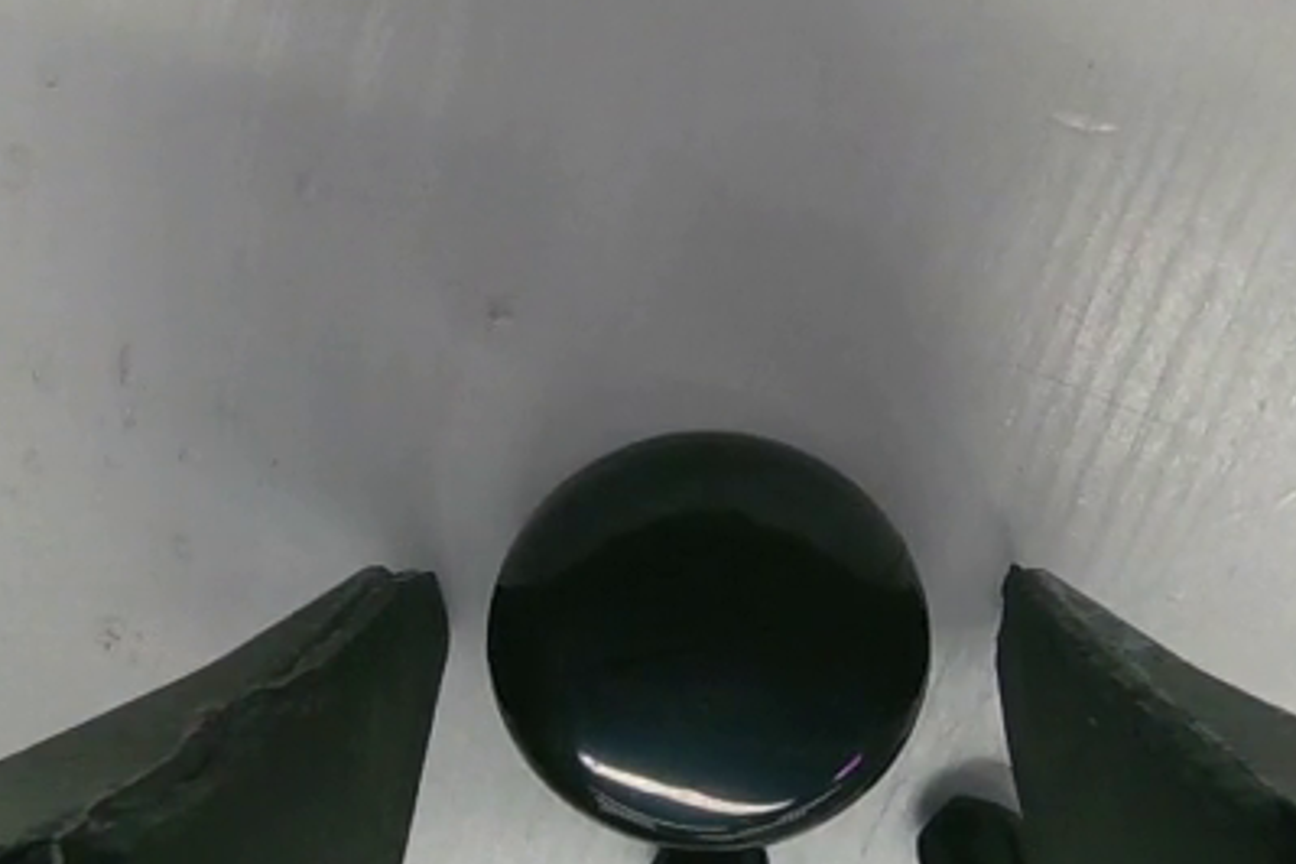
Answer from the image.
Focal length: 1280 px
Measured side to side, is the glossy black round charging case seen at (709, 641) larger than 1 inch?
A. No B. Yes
B
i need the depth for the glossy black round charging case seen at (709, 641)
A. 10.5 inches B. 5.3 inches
B
